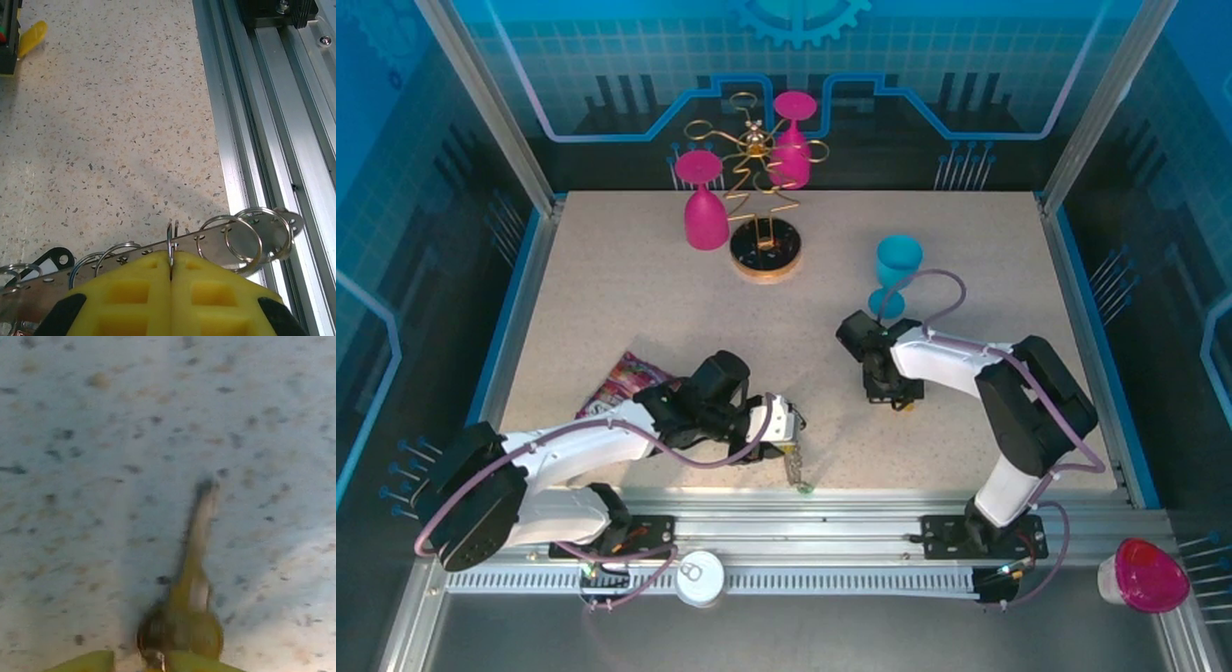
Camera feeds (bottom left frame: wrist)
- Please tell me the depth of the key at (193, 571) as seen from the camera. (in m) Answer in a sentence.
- Measured from the camera, the key at (193, 571) is 0.097 metres away.
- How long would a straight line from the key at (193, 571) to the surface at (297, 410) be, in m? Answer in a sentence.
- A string stretched from the key at (193, 571) to the surface at (297, 410) would measure 0.040 metres.
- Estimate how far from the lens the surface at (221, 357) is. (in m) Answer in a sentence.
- The range from the camera to the surface at (221, 357) is 0.089 metres.
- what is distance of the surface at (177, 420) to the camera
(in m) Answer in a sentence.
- The camera is separated from the surface at (177, 420) by 0.089 metres.
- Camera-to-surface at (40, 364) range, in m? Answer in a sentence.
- By my estimate, the surface at (40, 364) is 0.080 metres from the camera.
